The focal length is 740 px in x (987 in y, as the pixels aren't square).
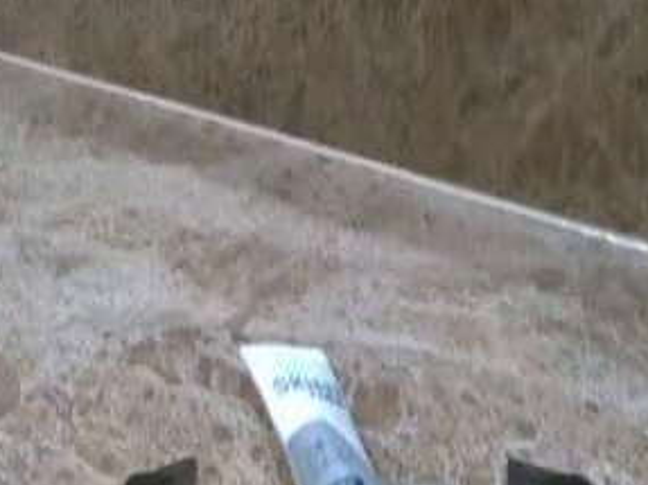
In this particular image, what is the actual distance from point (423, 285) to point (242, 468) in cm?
10.8

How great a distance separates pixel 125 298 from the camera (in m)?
0.302

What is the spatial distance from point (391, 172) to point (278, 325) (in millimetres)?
110

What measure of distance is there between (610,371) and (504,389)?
0.139ft

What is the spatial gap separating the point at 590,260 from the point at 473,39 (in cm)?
9.1

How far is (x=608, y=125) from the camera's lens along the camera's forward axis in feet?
1.056

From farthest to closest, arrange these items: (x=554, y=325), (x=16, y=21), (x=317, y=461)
1. (x=16, y=21)
2. (x=554, y=325)
3. (x=317, y=461)

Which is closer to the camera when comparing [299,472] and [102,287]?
[299,472]

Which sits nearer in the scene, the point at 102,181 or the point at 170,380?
the point at 170,380

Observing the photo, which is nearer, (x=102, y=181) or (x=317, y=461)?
(x=317, y=461)

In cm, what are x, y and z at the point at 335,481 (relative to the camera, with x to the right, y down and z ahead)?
(0.3, 5.2, 21.3)

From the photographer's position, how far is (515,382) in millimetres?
272

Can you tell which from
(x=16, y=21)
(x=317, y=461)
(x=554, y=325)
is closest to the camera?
(x=317, y=461)

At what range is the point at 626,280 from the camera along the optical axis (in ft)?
1.032

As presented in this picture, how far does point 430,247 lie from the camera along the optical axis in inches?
13.07

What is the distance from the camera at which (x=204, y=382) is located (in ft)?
0.884

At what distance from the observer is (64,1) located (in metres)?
0.436

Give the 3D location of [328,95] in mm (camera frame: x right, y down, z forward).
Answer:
(2, -56, 378)

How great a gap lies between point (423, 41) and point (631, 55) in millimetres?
91

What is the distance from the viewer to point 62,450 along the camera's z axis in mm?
243

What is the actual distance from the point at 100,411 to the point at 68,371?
22 millimetres

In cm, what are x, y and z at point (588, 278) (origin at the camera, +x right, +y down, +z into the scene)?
(11.3, 1.2, 31.6)

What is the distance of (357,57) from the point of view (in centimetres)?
36.4
